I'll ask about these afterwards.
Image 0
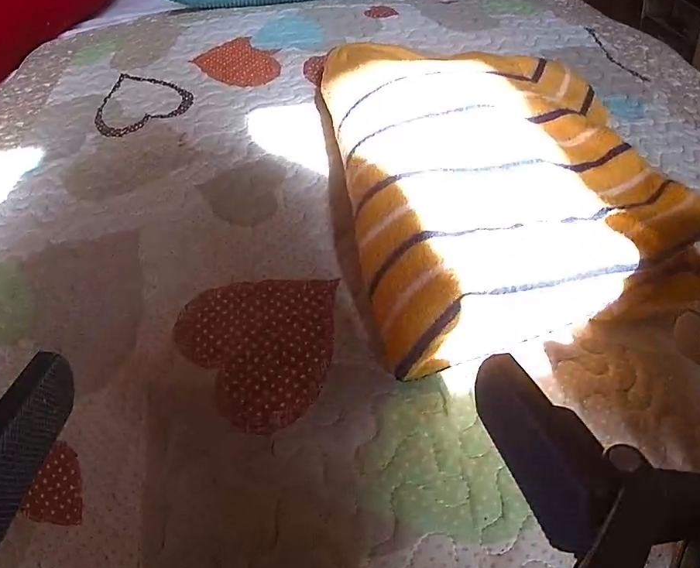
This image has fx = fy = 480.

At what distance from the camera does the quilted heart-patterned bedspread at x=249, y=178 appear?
About 329mm
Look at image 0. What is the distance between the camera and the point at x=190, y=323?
About 247mm
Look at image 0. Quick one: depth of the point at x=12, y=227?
About 299mm
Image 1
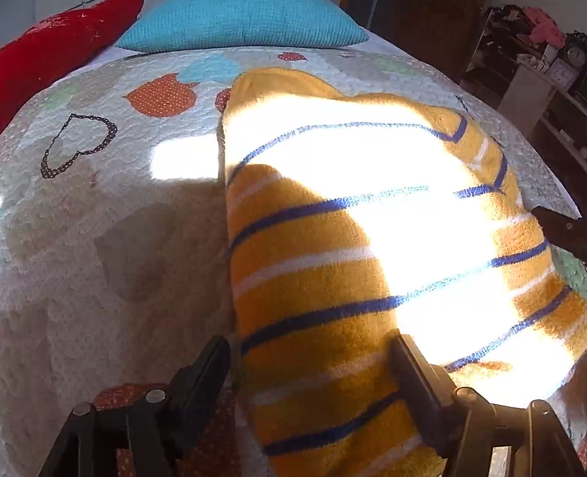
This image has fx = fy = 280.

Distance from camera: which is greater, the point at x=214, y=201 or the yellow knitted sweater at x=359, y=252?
The point at x=214, y=201
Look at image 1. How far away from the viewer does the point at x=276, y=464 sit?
About 78mm
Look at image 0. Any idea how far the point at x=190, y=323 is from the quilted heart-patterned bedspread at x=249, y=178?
About 129mm
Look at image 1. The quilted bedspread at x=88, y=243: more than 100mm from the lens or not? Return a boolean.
True
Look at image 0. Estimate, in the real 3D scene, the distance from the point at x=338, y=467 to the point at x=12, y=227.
About 299mm
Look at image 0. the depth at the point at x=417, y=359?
About 203mm
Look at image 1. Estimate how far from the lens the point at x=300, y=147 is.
About 127mm
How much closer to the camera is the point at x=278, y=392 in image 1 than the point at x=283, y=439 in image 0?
117mm
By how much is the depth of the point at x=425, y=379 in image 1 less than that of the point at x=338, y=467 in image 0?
123mm
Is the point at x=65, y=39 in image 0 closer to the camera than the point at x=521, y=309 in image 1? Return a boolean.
False
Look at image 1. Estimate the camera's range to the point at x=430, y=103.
About 331mm
